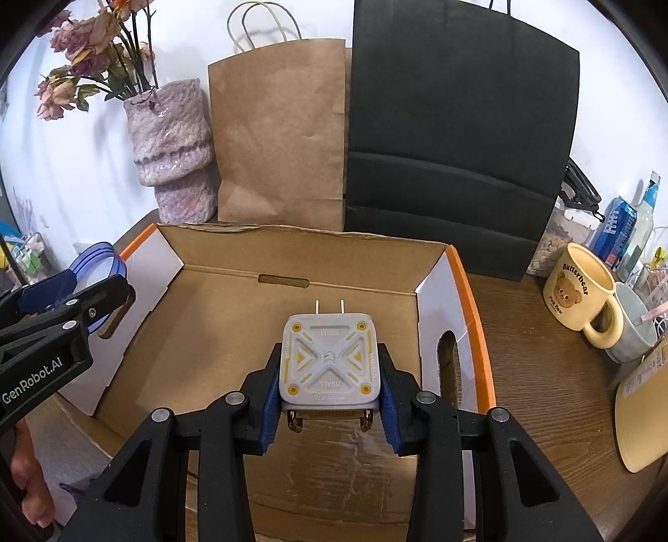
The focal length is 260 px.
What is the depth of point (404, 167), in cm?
23.5
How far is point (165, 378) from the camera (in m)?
0.18
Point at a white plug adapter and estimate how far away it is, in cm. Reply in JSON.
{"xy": [330, 363], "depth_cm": 9.4}
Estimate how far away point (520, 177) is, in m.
0.20
